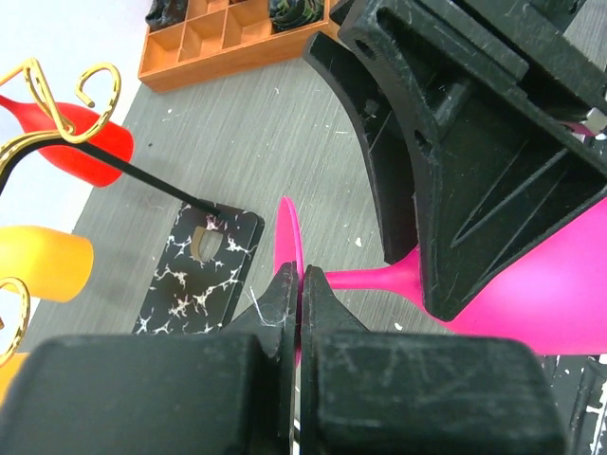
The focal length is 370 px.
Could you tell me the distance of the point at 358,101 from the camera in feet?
0.533

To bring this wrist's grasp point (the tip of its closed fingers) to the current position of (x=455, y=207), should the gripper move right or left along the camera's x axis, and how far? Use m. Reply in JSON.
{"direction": "right", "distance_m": 0.056}

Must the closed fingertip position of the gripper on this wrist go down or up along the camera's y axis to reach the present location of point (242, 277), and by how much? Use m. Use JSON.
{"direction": "down", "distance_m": 0.045}

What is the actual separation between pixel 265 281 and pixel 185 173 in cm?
23.1

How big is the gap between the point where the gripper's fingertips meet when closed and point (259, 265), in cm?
34.6

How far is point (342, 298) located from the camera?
43.5 centimetres

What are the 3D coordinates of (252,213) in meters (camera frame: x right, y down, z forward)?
(-0.067, -0.021, 0.493)

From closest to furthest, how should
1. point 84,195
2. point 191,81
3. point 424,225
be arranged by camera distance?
point 424,225 → point 191,81 → point 84,195

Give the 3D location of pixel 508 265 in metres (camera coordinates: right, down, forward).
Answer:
(0.078, 0.014, 0.140)

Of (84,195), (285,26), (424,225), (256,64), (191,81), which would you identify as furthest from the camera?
(84,195)

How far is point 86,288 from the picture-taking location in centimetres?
60.6

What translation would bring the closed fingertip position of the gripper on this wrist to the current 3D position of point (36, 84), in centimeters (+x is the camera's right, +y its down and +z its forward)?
(-20.3, -12.8, 13.3)

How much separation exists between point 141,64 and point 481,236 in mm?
666

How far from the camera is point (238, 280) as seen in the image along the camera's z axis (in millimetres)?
477

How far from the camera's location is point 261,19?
593 mm

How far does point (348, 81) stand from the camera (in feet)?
0.524

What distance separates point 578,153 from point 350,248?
336mm

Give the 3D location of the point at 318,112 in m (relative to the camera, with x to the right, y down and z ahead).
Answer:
(0.020, -0.163, 0.517)

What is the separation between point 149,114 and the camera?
2.166ft

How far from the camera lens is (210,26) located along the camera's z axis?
2.013ft

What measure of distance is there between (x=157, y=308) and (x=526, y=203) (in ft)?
1.598

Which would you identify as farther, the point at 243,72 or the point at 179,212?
the point at 243,72

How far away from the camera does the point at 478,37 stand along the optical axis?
0.315ft

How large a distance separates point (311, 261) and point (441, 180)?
34.6 centimetres

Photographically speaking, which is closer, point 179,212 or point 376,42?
point 376,42

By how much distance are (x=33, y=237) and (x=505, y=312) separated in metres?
0.443

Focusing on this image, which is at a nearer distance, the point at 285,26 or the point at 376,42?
the point at 376,42
